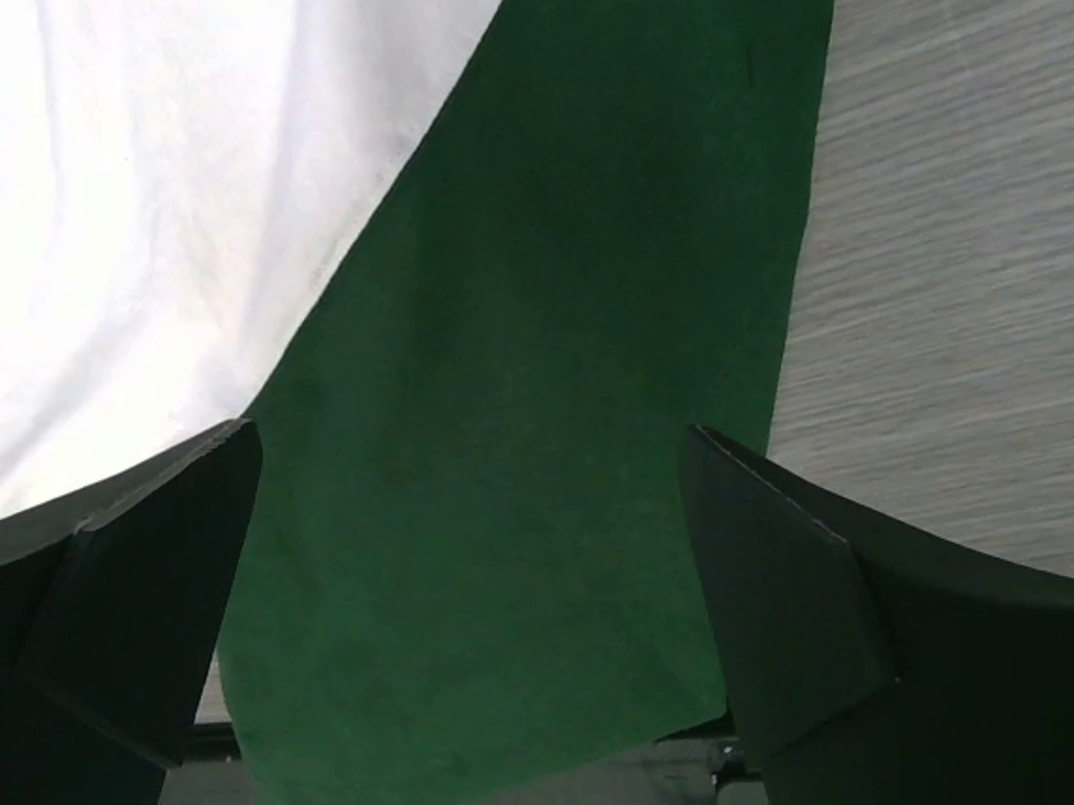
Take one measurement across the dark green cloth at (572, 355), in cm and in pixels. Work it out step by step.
Real size ~ 14.5 cm
Opposite edges: (314, 312), (773, 389)
Apparent size = sqrt((773 - 314)**2 + (389 - 312)**2) = 465 px
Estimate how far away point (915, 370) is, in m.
0.197
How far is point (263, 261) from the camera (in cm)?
24.4
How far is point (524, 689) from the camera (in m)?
0.266
